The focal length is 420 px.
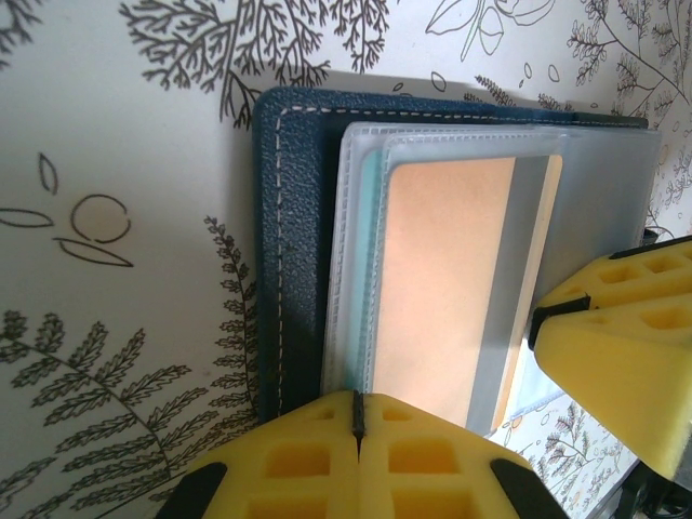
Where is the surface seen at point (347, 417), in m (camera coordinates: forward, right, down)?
(0.077, 0.000, 0.029)

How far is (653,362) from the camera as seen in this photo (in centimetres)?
9.3

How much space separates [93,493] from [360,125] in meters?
0.077

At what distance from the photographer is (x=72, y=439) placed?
2.60 inches

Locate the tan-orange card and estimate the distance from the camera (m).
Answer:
(442, 292), 0.097 m

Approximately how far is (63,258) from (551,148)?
10.7 centimetres

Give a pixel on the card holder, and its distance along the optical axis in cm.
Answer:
(293, 249), 7.5 cm

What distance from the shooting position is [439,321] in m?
0.099

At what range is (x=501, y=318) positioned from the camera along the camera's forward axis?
115 mm

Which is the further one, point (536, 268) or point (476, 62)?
point (536, 268)

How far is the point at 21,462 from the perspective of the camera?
62mm

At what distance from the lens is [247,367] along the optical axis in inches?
3.24

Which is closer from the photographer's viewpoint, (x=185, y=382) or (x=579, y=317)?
(x=185, y=382)

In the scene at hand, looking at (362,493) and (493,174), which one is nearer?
(362,493)

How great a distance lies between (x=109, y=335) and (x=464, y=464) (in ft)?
0.189

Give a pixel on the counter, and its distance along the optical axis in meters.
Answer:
(108,161), 0.059 meters

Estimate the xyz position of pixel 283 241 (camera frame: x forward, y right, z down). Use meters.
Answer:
(0.074, -0.012, -0.003)

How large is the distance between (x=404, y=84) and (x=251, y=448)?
2.94 inches

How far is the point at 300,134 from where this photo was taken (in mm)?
70

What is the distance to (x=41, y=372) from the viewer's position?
6.1 centimetres
